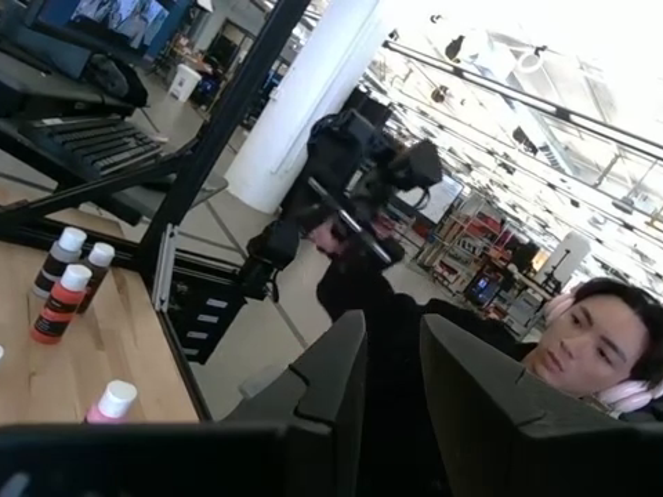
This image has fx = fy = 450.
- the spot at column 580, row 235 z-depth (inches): 154.5
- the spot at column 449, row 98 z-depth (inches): 166.6
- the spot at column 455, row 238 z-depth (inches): 160.2
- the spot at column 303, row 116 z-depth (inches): 129.3
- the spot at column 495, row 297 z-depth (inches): 155.5
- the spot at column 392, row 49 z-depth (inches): 169.6
